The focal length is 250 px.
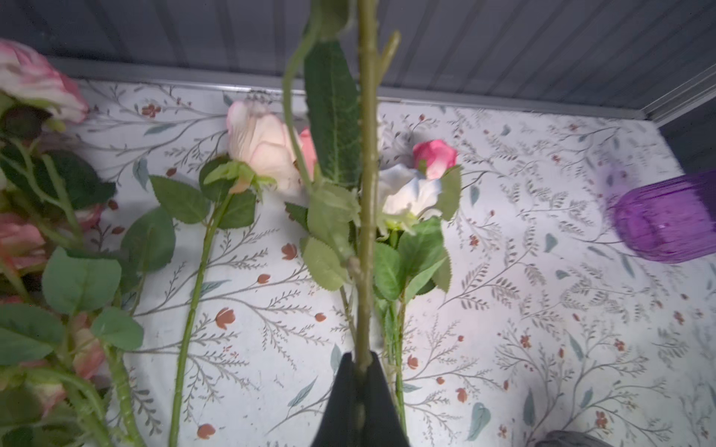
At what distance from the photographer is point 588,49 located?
378mm

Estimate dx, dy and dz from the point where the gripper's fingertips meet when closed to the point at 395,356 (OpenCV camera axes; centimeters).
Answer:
(3.5, 6.3, 13.5)

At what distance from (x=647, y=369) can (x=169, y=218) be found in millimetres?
551

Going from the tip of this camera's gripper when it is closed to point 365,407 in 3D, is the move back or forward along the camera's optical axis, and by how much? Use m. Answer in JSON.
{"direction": "back", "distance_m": 0.023}

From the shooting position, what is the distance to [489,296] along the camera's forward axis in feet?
0.929

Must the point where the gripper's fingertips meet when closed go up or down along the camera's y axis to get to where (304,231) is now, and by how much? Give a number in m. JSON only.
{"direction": "up", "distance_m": 0.043}

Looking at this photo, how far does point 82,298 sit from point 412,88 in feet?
1.394

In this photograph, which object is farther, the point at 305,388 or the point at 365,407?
the point at 305,388

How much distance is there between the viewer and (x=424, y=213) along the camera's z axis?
0.234 m

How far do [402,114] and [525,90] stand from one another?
0.849ft

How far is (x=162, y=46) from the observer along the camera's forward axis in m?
0.281

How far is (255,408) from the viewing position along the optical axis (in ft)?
0.651

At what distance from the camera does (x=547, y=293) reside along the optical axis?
0.303m

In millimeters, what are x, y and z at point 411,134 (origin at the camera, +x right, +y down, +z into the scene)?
(70, -111, 334)

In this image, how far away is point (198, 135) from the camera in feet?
0.854

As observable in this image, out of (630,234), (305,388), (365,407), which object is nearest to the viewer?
(365,407)

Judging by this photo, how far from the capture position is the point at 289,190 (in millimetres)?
265

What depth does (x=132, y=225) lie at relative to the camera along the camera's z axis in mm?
209

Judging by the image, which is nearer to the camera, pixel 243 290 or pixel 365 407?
pixel 365 407

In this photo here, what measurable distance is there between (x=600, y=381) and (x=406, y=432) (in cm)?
23.9

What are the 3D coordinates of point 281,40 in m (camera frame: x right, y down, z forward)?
(-0.092, -0.203, 0.297)

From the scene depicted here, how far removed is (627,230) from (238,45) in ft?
1.851

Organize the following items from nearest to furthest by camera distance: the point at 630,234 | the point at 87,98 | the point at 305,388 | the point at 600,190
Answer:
the point at 305,388
the point at 87,98
the point at 630,234
the point at 600,190

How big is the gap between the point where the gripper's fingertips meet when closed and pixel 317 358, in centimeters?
14.4

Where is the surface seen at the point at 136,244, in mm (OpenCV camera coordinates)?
(-182, 16, 206)

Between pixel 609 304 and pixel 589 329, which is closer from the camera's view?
pixel 589 329

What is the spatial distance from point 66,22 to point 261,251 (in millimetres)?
289
